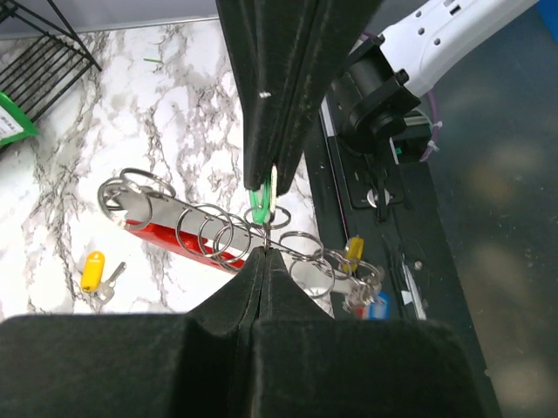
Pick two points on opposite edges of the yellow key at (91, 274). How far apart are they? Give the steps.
Real span ≈ 4.9 cm
Opposite edges: (88, 292), (96, 251)
Span in pixels = √((96 - 88)² + (292 - 251)²) = 42 px
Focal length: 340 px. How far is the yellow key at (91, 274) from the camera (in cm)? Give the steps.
Depth = focal length × real span / span in pixels = 340 × 4.9 / 42 = 39.7 cm
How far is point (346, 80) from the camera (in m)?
0.357
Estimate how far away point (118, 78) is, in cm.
49.9
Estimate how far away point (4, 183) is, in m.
0.445
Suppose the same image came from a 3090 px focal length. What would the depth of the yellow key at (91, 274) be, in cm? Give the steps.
Depth = focal length × real span / span in pixels = 3090 × 4.9 / 42 = 360.5 cm
